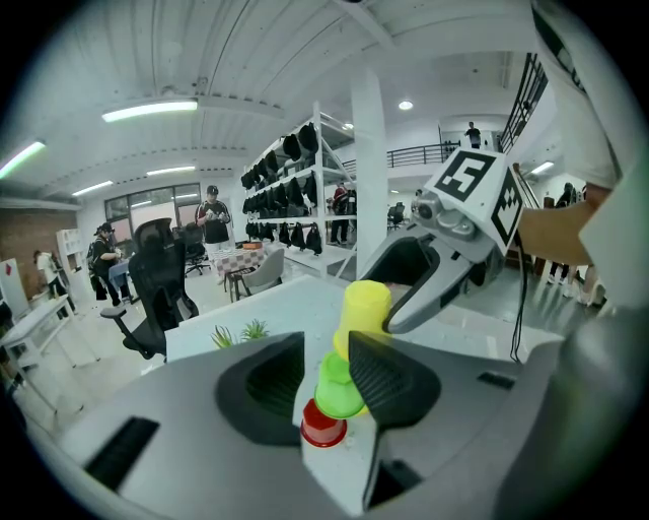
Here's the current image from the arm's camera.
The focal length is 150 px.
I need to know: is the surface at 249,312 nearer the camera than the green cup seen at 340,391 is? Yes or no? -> no
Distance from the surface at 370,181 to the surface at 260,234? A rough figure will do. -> 1.6 m
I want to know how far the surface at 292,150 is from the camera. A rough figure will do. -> 1.2 m
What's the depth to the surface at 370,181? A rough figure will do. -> 1.3 m
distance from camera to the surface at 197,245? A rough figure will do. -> 2.9 m
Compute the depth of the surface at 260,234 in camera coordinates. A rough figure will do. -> 2.1 m
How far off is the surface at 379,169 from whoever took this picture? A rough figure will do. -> 1.2 m
